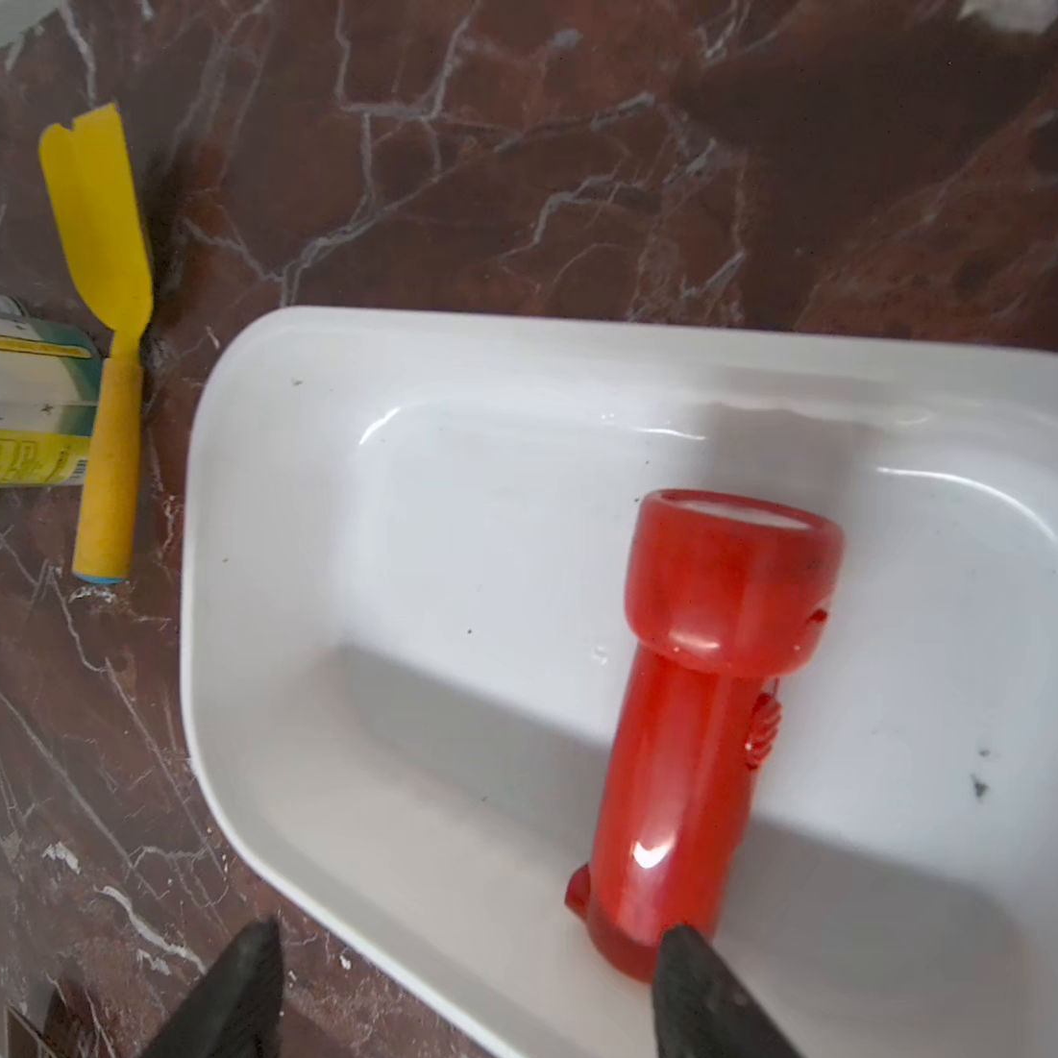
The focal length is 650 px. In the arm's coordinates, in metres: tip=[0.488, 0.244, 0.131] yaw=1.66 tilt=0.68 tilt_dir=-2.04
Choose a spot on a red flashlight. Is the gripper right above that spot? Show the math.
Red flashlight: pixel (736, 562)
Going straight down, the gripper lands at: (653, 762)
Gap right in the picture ≈ 0.017 m
Gap up in the picture ≈ 0.049 m
Picture right, in the arm's axes = (cos(yaw), sin(yaw)) = (cos(1.66), sin(1.66)) = (-0.089, 0.996)
Picture up, in the arm's axes = (-sin(yaw), cos(yaw)) = (-0.996, -0.089)
Move = gap right × picture right + gap up × picture up = 0.017 × (-0.089, 0.996) + 0.049 × (-0.996, -0.089) = (-0.050, 0.013) m
New position = tip + move = (0.488, 0.244) + (-0.050, 0.013) = (0.438, 0.257) m
Length of the move = √((-0.050)² + 0.013²) = 0.052 m
Lined up (within 0.02 m)? 0.052 ≥ 0.02, so no
